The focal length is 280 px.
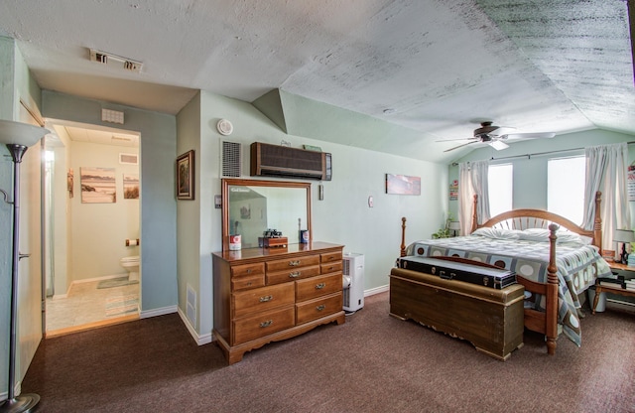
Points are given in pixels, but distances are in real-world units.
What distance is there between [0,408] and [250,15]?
9.72ft

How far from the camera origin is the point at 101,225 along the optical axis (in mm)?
5105

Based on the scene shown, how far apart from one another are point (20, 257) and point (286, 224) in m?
2.26

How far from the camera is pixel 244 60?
7.36 feet

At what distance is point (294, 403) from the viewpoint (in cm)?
197

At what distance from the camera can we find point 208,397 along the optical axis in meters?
2.04

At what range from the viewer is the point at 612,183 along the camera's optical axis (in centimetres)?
393

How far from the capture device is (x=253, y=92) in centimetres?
291

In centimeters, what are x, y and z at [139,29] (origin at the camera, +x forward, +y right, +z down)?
(182, -114, -113)

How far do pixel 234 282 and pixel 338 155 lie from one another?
230 centimetres

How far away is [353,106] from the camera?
338 centimetres

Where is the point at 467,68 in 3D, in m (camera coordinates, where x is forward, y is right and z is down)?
(2.35, 1.24, -1.14)

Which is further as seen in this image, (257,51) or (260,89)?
(260,89)

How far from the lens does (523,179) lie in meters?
4.94

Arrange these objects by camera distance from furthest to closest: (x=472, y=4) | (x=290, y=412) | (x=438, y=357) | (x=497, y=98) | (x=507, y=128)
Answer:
(x=507, y=128) → (x=497, y=98) → (x=438, y=357) → (x=290, y=412) → (x=472, y=4)

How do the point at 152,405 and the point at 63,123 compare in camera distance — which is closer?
the point at 152,405

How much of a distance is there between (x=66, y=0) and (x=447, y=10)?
211 centimetres

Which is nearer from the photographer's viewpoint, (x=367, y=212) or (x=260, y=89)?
(x=260, y=89)

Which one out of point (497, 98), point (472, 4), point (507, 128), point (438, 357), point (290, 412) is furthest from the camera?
point (507, 128)

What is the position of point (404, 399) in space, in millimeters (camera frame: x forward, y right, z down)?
(2006, 612, 1360)

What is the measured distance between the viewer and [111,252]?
17.0 ft

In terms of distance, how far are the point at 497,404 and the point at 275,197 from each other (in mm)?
2670

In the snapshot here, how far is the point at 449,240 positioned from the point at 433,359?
227cm
